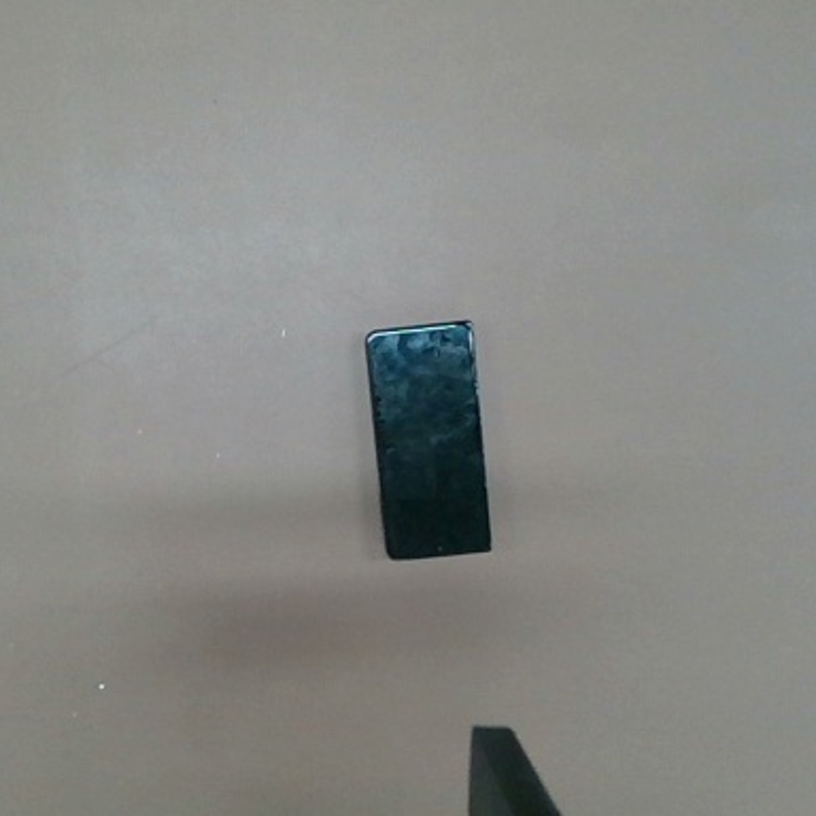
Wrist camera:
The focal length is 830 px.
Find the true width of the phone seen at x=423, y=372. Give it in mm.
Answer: ~70 millimetres
